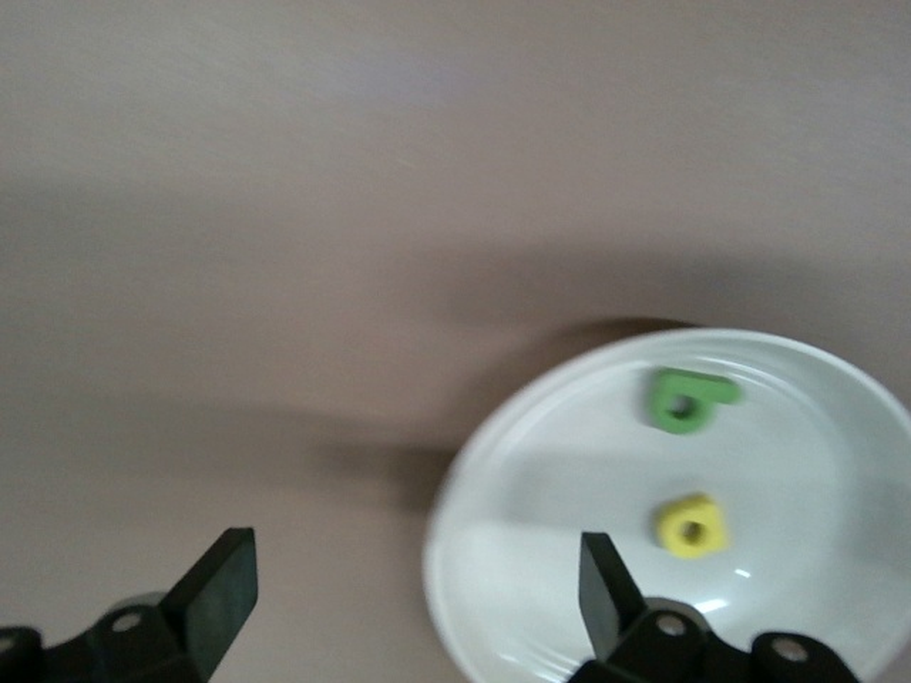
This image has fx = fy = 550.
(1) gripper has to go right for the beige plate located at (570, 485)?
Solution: Yes.
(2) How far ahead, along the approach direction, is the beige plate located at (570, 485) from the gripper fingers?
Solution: 2.6 in.
